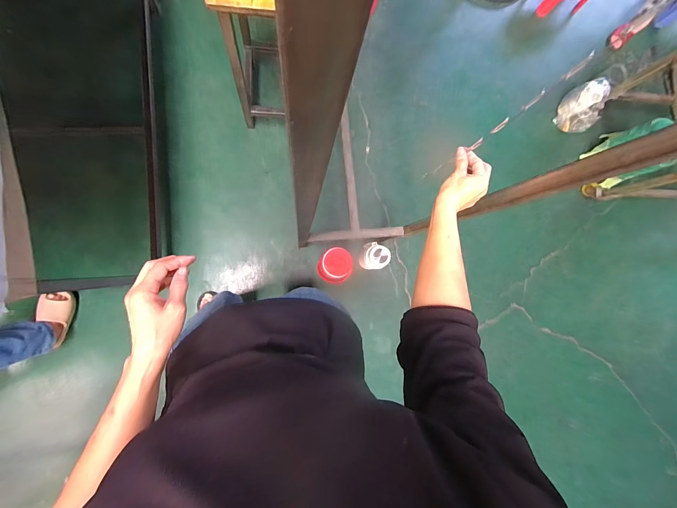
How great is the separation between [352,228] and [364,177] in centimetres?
44.5

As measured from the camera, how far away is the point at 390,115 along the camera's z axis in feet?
4.48

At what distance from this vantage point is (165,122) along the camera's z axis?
1.23 metres

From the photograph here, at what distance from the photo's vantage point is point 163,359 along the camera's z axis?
0.34 meters

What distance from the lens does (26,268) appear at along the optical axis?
0.55 meters

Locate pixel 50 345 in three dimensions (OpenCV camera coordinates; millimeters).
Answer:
(-1029, 326, 1054)

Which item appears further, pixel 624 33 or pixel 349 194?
pixel 624 33

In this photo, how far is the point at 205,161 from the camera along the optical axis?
1267 mm

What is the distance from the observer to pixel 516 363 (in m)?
1.51

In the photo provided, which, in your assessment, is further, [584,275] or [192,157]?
[584,275]

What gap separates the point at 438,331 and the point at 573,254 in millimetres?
1590

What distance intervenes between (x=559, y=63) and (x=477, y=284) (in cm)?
136.7

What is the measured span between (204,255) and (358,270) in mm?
659

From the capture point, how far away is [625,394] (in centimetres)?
144.1

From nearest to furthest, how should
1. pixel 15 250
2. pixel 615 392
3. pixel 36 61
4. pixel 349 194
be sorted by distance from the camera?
pixel 15 250, pixel 349 194, pixel 36 61, pixel 615 392

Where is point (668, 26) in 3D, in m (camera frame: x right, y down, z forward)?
(1.760, -1.211, 1.570)

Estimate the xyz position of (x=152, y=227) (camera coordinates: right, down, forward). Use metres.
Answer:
(-0.695, -0.098, 1.099)

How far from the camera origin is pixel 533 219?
144.8cm

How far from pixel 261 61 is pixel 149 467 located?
1.48m

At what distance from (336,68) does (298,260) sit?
119.5cm

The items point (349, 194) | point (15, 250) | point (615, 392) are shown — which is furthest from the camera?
point (615, 392)

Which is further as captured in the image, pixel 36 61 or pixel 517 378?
pixel 517 378

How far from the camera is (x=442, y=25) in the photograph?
1477 millimetres
